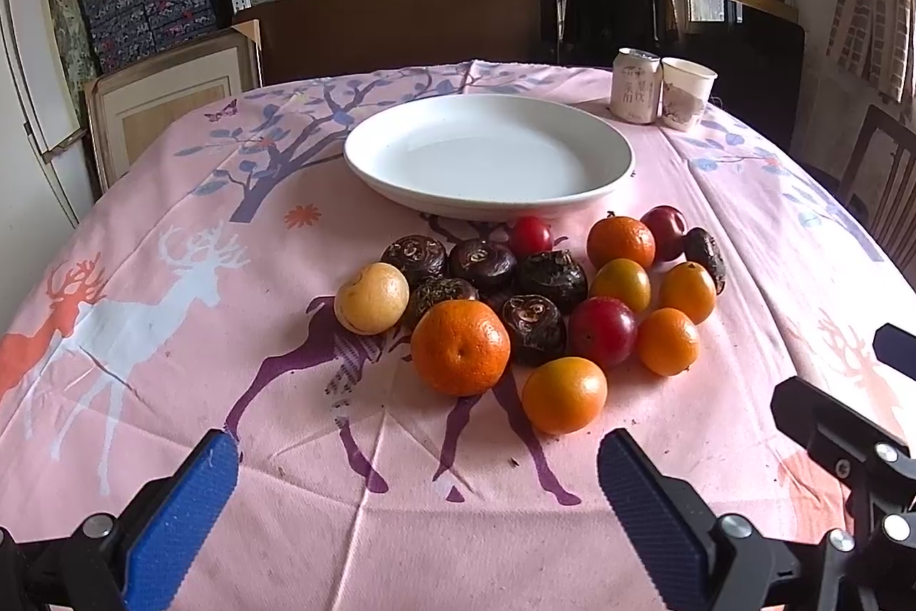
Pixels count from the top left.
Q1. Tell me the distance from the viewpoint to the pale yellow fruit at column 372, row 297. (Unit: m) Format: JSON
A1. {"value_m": 0.232}

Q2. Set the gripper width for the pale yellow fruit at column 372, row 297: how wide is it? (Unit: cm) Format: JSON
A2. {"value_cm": 4.3}

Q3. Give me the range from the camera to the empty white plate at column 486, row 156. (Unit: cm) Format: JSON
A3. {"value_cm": 39.3}

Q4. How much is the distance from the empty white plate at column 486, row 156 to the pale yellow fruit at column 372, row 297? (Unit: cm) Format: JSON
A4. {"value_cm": 23.1}

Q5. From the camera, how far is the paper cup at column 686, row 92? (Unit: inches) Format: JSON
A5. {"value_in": 16.0}

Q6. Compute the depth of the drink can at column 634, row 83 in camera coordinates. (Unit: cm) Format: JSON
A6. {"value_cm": 43.0}

